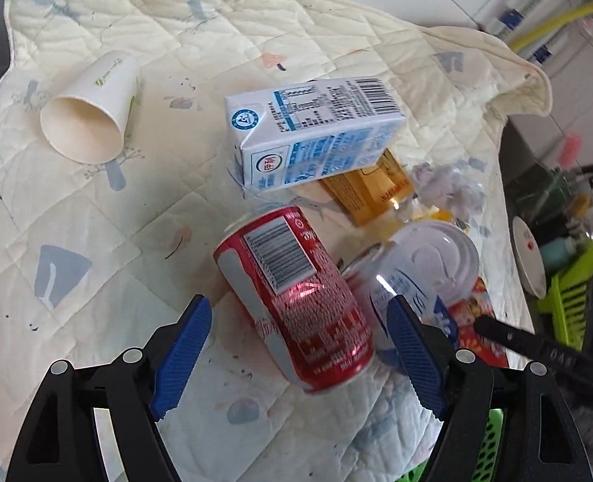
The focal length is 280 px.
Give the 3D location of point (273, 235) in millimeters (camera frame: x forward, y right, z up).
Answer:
(150, -12, 3)

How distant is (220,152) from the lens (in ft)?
0.760

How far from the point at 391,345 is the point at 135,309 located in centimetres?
17.6

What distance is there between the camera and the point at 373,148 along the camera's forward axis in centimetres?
18.0

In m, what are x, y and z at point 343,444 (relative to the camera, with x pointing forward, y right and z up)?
(0.175, 0.036, -0.160)

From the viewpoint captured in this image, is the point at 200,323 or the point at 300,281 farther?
the point at 300,281

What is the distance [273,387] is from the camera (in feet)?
0.576

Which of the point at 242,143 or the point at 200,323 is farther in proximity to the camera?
the point at 242,143

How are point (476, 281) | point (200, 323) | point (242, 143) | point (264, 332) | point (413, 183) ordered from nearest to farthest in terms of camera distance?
point (200, 323) < point (242, 143) < point (264, 332) < point (476, 281) < point (413, 183)

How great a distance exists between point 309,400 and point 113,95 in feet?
0.853

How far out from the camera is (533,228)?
570 millimetres

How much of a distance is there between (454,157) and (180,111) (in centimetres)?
40.3

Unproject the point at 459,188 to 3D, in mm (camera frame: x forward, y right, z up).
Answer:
(249, 167, 52)

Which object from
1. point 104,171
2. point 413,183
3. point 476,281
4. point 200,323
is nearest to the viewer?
point 200,323

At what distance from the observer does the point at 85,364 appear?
126 millimetres

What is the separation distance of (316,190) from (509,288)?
1.224ft

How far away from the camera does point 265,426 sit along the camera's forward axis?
16.1 centimetres

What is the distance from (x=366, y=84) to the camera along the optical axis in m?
0.155

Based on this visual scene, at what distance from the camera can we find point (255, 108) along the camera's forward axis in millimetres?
139

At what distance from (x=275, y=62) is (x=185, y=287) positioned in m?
0.273

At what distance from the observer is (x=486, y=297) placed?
0.224 m

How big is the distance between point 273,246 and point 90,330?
0.131m

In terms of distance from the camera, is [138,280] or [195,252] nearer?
[138,280]
